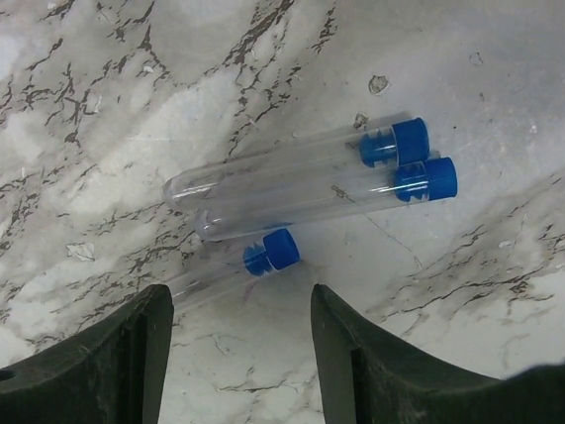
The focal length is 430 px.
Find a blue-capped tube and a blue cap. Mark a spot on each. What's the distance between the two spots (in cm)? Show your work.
Blue-capped tube: pixel (368, 190), depth ≈ 14.3 cm
Blue cap: pixel (400, 143), depth ≈ 12.5 cm
Gap in the image plane ≈ 1.3 cm
Depth gap = 14.3 - 12.5 = 1.8 cm
Straight-line distance = √(gap in the image plane² + depth gap²) = √(1.3² + 1.8²) = 2.2 cm
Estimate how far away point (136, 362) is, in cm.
10.3
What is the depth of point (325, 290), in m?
0.135
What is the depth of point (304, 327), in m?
0.165
